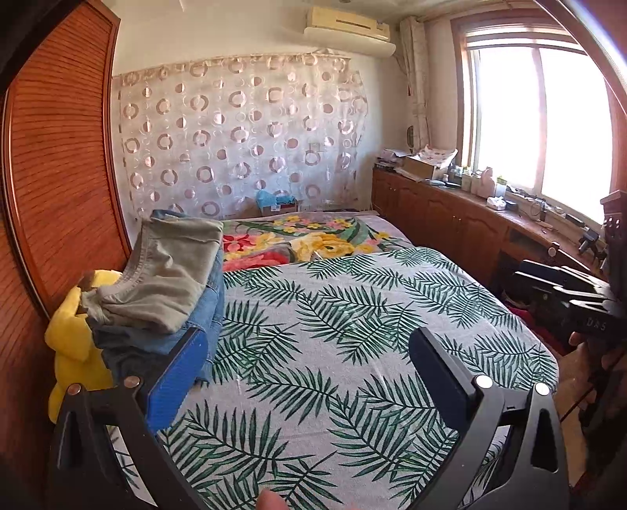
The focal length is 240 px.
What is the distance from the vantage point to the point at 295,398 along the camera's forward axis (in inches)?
9.55

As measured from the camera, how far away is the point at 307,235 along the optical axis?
4.060 ft

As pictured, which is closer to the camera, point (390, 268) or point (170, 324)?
point (170, 324)

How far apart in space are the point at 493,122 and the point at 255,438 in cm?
221.9

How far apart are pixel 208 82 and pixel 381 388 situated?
2.181m

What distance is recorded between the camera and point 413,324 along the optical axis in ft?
1.119

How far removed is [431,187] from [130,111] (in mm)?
2484

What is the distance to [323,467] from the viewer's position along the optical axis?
17.0cm

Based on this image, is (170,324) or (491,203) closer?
(170,324)

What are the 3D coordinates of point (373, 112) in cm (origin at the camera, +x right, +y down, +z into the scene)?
(61.6, -141.5, 190.4)

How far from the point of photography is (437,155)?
165.7 centimetres

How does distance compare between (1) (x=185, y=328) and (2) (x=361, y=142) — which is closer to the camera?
(1) (x=185, y=328)

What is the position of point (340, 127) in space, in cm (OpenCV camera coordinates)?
(28.8, -119.8, 188.5)

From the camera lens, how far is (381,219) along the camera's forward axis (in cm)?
152.7

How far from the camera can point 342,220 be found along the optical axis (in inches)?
56.35

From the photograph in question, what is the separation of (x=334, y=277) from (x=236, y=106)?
184.5 cm

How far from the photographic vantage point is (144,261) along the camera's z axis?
0.980ft
